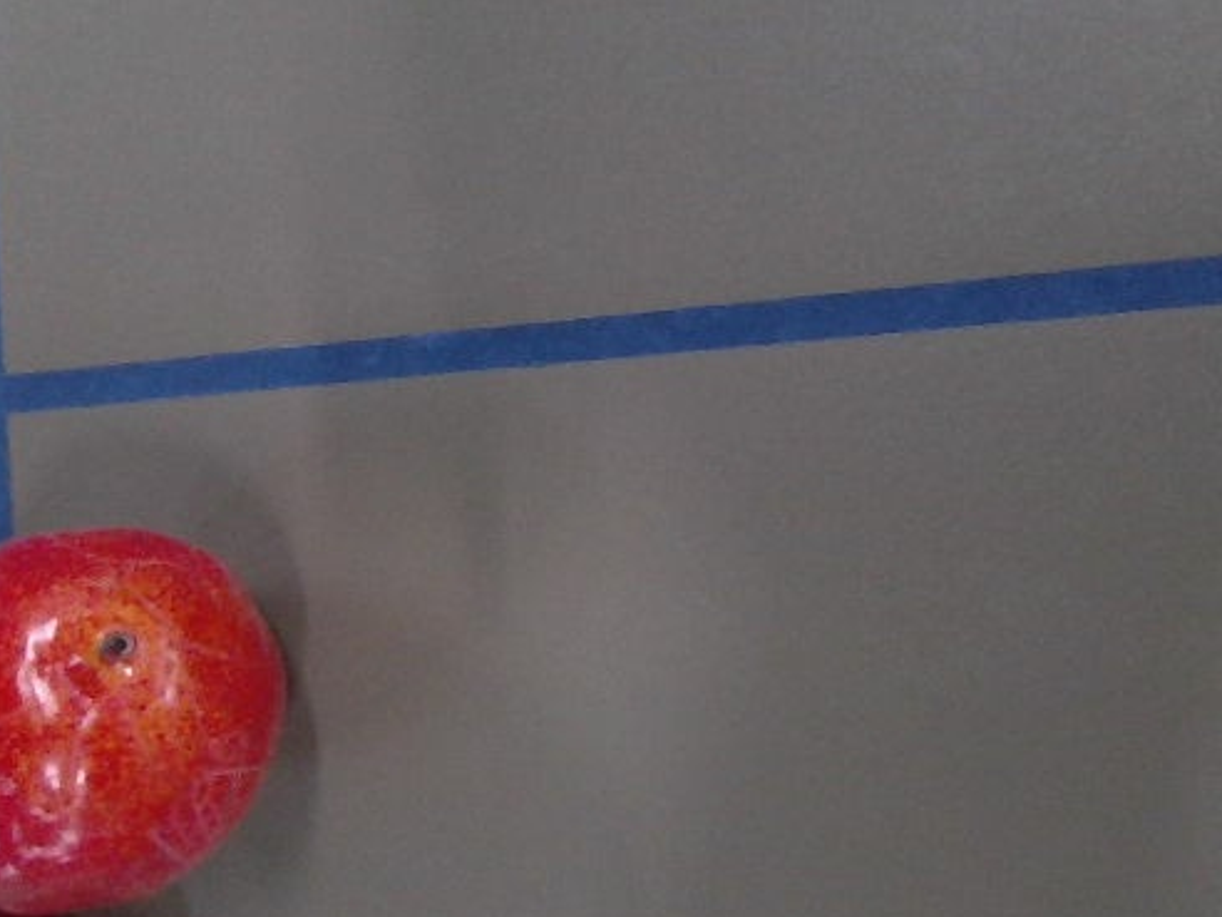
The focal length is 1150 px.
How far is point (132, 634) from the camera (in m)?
0.22
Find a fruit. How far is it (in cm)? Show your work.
Position in the image: (93, 716)
Edge pixels: (98, 530), (98, 905)
Span in the image = 905 - 530 = 375 px
Physical span ≈ 7.4 cm
Depth = focal length · physical span / span in the image = 1150 · 7.4 / 375 = 22.7 cm
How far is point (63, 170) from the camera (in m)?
0.29
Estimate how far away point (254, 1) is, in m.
0.28
